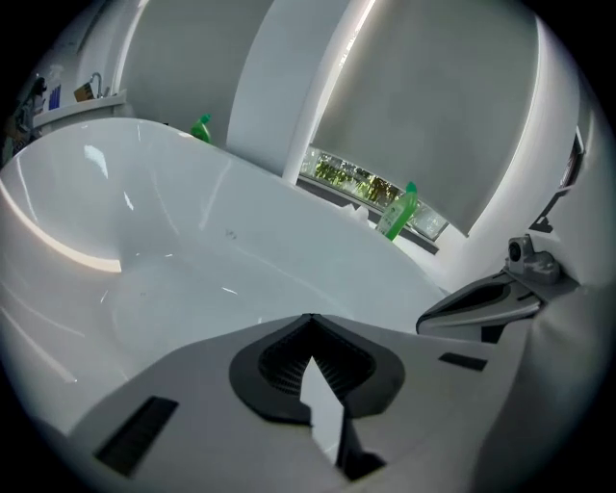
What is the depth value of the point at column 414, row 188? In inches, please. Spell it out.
fourteen inches
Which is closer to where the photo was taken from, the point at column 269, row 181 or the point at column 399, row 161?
the point at column 269, row 181
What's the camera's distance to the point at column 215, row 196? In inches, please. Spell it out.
fourteen inches
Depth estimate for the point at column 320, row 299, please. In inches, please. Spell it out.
sixteen inches
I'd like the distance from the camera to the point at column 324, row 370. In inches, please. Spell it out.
three inches
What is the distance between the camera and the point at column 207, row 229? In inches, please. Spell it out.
sixteen inches
